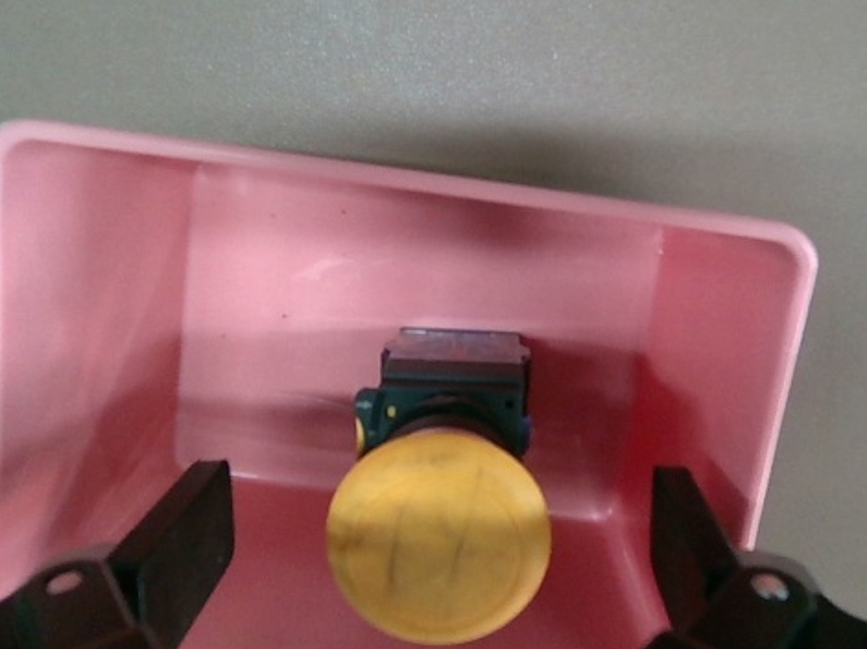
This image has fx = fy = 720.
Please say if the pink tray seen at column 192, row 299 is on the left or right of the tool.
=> left
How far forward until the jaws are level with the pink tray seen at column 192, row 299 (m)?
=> approx. 0.033 m
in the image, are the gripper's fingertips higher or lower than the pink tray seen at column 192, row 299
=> lower
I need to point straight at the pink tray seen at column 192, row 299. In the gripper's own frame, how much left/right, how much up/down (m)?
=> 0.071 m to the left; 0.036 m up
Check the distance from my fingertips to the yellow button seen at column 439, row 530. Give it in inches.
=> approx. 1.8 in
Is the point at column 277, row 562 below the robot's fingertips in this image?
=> yes
